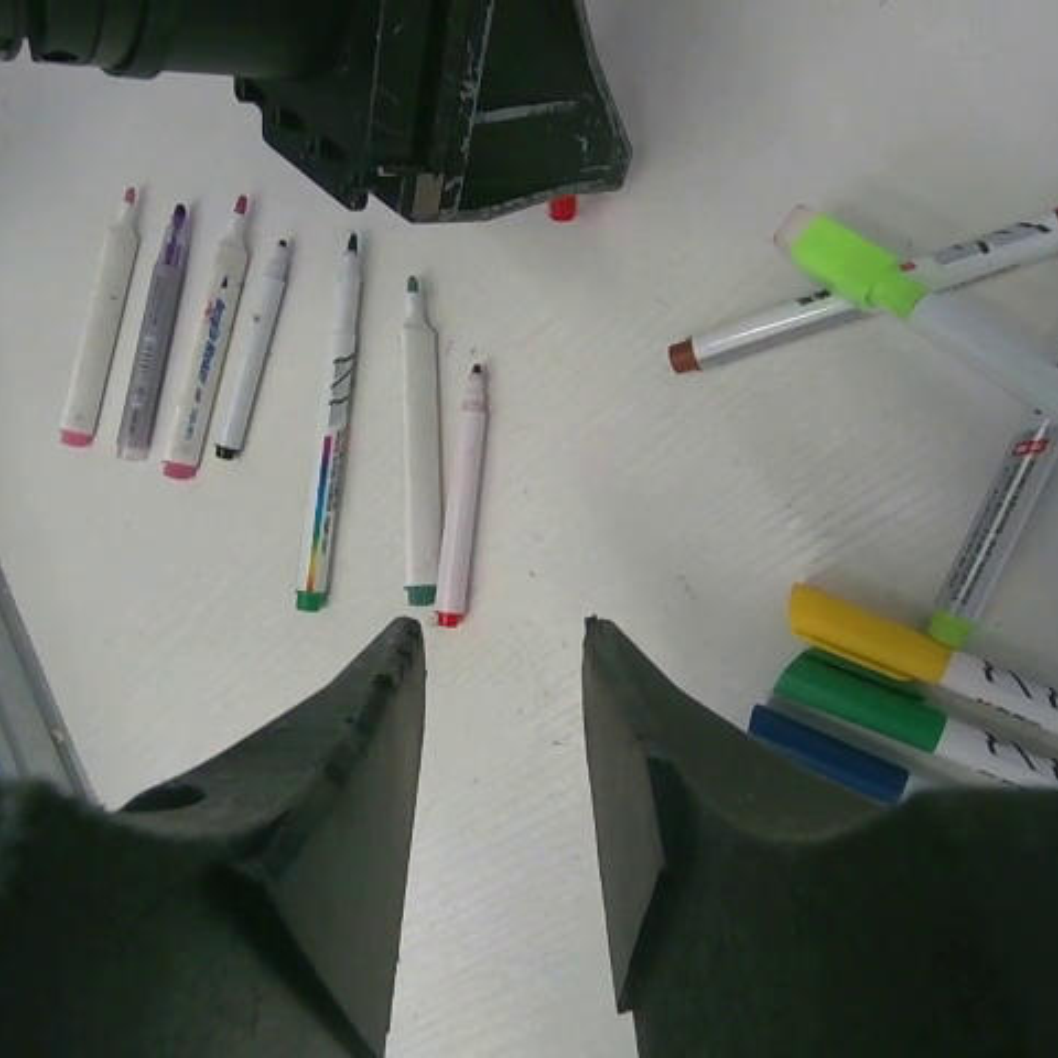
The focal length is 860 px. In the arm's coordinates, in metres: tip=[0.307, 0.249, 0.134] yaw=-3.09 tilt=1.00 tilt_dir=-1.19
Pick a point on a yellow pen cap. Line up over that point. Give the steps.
Yellow pen cap: at (878, 644)
Where the gripper would land: (685, 608)
Gap right in the image ≈ 0.054 m
Gap up in the image ≈ -0.008 m
Image right, in the arm's axes = (cos(yaw), sin(yaw)) = (cos(-3.09), sin(-3.09)) = (-0.999, -0.052)
Image up, in the arm's axes = (-sin(yaw), cos(yaw)) = (0.052, -0.999)
Move = gap right · image right + gap up · image up = 0.054 · (-0.999, -0.052) + (-0.008) · (0.052, -0.999) = (-0.054, 0.005) m
Goal = tip + move = (0.307, 0.249) + (-0.054, 0.005) = (0.253, 0.254) m
Length of the move = √((-0.054)² + 0.005²) = 0.054 m
Already lined up (within 0.02 m)? 0.054 ≥ 0.02, so no
